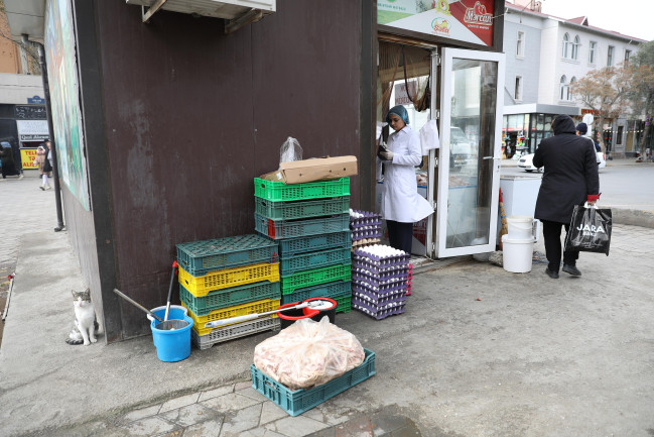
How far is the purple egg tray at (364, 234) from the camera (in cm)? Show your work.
Opposite edges: (351, 235), (381, 234)
Actual span ~ 32.1 cm
Apparent span = sqrt((381 - 351)**2 + (235 - 234)**2) = 30 px
Focal length ~ 440 px
Distance from the camera = focal length * actual span / apparent span = 440 * 32.1 / 30 = 470.8 cm
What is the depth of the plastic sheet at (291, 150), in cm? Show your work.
Opposite edges: (290, 136), (290, 162)
Actual span ~ 25.3 cm
Apparent span = 162 - 136 = 26 px
Distance from the camera = focal length * actual span / apparent span = 440 * 25.3 / 26 = 428.2 cm
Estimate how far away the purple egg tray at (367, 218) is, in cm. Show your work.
Opposite edges: (350, 219), (381, 218)
Actual span ~ 33.0 cm
Apparent span = sqrt((381 - 350)**2 + (219 - 218)**2) = 31 px
Distance from the camera = focal length * actual span / apparent span = 440 * 33.0 / 31 = 468.4 cm
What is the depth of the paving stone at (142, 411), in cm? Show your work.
Opposite edges: (123, 418), (160, 408)
Actual span ~ 24.5 cm
Apparent span = sqrt((160 - 123)**2 + (418 - 408)**2) = 38 px
Distance from the camera = focal length * actual span / apparent span = 440 * 24.5 / 38 = 283.7 cm
